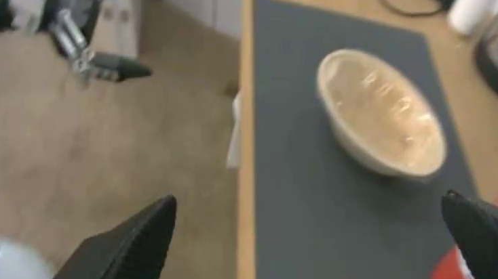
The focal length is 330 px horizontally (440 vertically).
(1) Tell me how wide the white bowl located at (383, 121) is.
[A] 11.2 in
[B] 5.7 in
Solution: B
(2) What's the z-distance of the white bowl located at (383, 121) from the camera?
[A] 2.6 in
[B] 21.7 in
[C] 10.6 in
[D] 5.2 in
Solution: B
